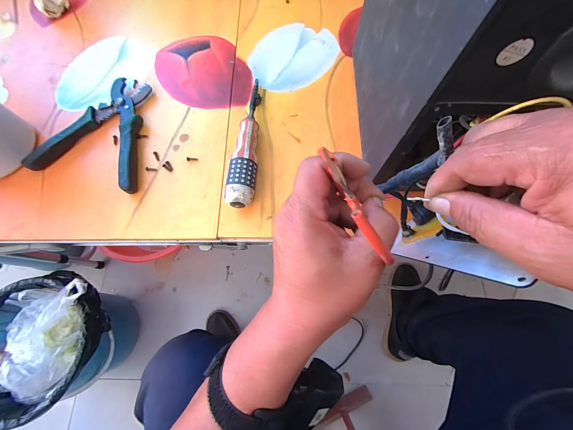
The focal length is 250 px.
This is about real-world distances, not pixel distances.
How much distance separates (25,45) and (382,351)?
99.4cm

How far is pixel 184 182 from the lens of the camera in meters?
0.299

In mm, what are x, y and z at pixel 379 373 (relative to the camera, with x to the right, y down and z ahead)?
(261, 446, 690)

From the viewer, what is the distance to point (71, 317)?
57.6 centimetres

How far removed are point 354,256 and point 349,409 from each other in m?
0.706

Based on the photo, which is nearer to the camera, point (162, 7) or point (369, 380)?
point (162, 7)

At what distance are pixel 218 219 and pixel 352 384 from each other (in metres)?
0.674

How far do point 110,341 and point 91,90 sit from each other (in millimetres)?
564

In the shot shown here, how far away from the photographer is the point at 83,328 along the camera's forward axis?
54.1 centimetres

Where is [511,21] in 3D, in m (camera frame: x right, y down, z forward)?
(0.108, -0.093, 0.118)

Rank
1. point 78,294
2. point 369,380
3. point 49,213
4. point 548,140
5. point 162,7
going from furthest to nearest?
1. point 369,380
2. point 78,294
3. point 162,7
4. point 49,213
5. point 548,140

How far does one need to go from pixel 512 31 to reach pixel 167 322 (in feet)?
2.978

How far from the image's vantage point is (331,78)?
34.9 centimetres

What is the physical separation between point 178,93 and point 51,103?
6.73 inches

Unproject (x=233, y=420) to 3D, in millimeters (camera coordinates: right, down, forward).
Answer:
(-39, 151, 180)

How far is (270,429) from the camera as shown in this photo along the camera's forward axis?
7.35 inches

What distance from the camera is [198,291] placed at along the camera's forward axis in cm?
80.3

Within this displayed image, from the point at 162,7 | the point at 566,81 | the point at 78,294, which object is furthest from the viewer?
the point at 78,294

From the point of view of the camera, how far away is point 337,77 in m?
0.349

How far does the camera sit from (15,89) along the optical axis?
331mm

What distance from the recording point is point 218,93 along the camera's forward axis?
0.336m

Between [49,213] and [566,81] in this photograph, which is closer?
[566,81]
